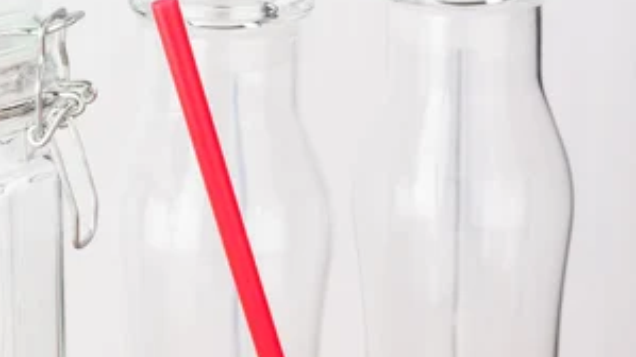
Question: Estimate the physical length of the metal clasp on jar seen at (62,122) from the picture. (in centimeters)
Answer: Approx. 7.1 cm

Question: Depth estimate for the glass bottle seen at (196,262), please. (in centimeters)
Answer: Approx. 101.4 cm

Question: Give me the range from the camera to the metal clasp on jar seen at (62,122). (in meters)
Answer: Approx. 0.946 m

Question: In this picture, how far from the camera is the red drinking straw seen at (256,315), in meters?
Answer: Approx. 0.930 m

